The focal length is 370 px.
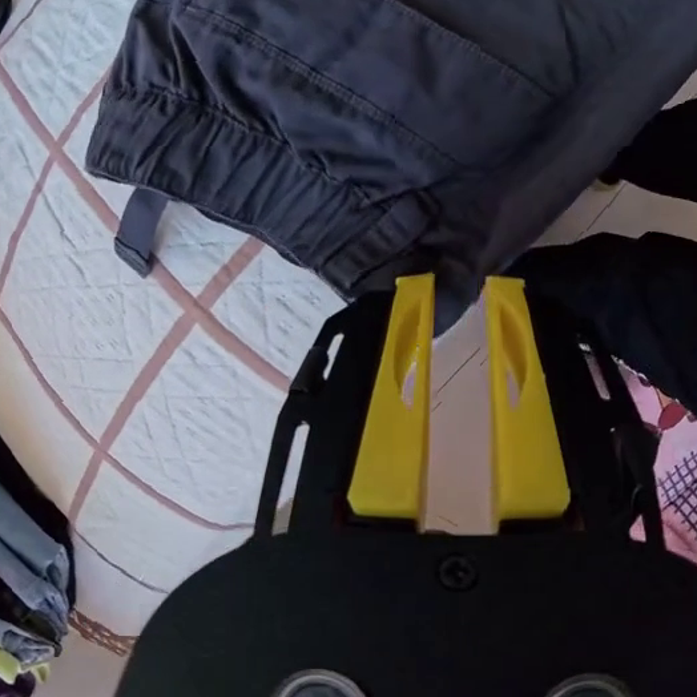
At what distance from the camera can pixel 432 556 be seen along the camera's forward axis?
53 millimetres

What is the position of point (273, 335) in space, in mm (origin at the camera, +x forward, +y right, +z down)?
(234, -47, -7)

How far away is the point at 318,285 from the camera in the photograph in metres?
0.224

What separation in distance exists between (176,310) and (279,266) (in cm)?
7.6

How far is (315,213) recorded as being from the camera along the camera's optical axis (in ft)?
0.542

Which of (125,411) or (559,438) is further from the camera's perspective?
(125,411)

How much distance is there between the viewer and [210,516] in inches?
11.92

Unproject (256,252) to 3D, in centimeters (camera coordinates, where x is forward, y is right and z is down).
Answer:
(21.7, -5.6, -5.5)

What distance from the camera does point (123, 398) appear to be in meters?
0.262

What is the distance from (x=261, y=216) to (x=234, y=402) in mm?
133

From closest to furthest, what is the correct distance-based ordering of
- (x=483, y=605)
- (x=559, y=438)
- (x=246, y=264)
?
(x=483, y=605) < (x=559, y=438) < (x=246, y=264)

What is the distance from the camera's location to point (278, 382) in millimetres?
246

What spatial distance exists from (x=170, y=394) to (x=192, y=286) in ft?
0.260

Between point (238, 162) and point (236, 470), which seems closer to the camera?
point (238, 162)

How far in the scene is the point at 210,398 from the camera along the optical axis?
9.94 inches

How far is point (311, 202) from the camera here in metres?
0.163

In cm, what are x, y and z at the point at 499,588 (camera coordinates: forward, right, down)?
(4.7, 2.0, 3.7)

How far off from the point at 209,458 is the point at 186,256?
14.5 cm

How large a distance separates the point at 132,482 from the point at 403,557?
12.52 inches

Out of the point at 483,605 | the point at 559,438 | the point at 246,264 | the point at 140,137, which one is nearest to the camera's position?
the point at 483,605

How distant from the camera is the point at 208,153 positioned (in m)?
0.155

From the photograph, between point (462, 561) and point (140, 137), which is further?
point (140, 137)

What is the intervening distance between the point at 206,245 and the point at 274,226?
71 millimetres
